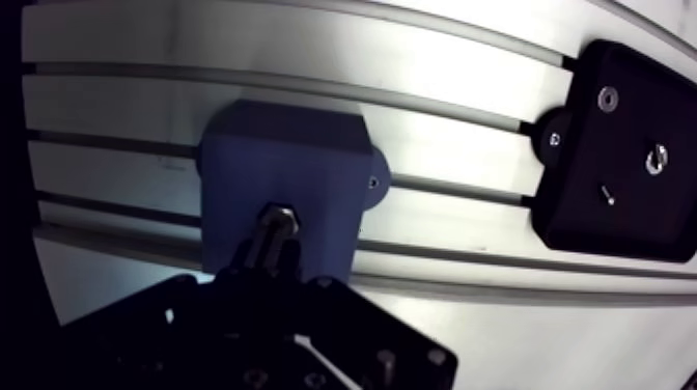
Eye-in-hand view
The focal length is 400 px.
So which is further, the spot at pixel x=594, y=257 or the spot at pixel x=43, y=82? Answer in a sentence. The spot at pixel x=594, y=257 is deeper.
Range to the spot at pixel x=583, y=184? Tell me briefly. About 9.8 inches from the camera.
Estimate the real-world distance between the spot at pixel x=43, y=82 and the spot at pixel x=649, y=280. Tell me briefly. Straight line: 21.3 inches.
How far is the spot at pixel x=527, y=339 from me, looking through this camera? Tell me briefly. Around 11.9 inches.
Measure how far the spot at pixel x=583, y=184 and the spot at pixel x=102, y=296 are from each other. Tell me briefly. Just about 14.9 inches.
I want to know how far the spot at pixel x=102, y=296 is from the camera. Tell me briefly. Maybe 10.7 inches.
depth from camera for the spot at pixel x=674, y=226
Tell me briefly. 10.7 inches, roughly.
